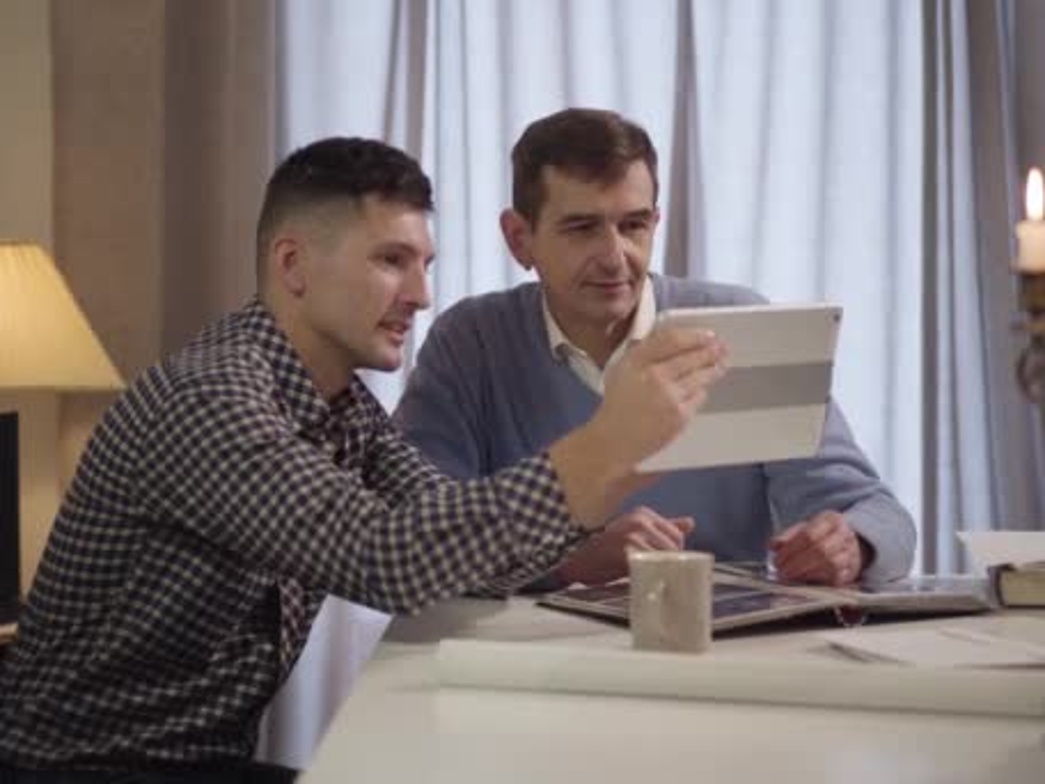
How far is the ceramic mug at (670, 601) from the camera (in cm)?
161.4
